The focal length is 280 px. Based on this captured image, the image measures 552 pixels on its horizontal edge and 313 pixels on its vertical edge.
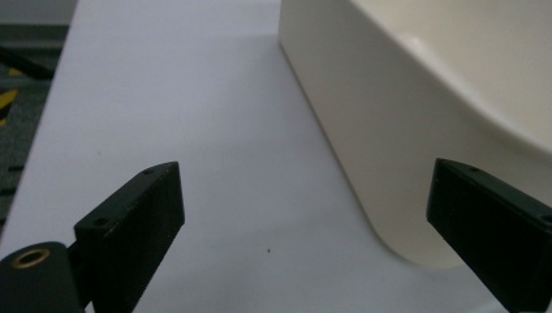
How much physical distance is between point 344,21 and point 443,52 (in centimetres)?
22.6

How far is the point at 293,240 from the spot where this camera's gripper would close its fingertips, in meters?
0.053

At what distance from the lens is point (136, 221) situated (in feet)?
0.229

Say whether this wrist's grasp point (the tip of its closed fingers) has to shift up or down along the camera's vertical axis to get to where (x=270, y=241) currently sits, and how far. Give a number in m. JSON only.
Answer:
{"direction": "down", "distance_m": 0.037}

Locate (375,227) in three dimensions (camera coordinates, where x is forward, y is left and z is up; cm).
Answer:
(15.7, -5.5, -3.9)

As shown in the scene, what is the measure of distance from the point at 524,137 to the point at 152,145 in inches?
7.04

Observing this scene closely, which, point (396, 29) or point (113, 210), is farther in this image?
point (396, 29)

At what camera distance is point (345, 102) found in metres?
0.163

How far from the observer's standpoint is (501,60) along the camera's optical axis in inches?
10.07

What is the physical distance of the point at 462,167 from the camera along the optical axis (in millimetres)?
84

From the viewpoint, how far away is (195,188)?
163 millimetres

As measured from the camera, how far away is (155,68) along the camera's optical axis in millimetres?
230

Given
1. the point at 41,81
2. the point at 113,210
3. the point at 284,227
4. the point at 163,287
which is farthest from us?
the point at 41,81

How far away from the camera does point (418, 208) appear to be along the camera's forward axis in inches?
4.15

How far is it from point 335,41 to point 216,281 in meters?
0.141

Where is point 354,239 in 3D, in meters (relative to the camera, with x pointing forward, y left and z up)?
(0.156, -0.043, -0.046)

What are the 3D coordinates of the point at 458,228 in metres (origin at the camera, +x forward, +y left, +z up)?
(0.080, -0.052, -0.021)

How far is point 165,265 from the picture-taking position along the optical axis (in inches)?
5.24

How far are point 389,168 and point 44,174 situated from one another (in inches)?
7.17

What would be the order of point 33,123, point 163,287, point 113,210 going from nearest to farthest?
point 113,210
point 163,287
point 33,123

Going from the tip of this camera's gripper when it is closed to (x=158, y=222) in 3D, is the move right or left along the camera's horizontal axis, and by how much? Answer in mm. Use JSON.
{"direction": "left", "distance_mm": 44}

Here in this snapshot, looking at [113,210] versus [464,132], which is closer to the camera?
[113,210]

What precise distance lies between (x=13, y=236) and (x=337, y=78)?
0.182 m

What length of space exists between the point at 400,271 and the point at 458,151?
0.084 metres

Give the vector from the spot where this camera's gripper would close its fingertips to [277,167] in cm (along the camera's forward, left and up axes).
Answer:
(6.8, 0.9, 0.1)

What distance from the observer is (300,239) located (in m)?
0.152

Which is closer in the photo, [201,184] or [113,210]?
[113,210]
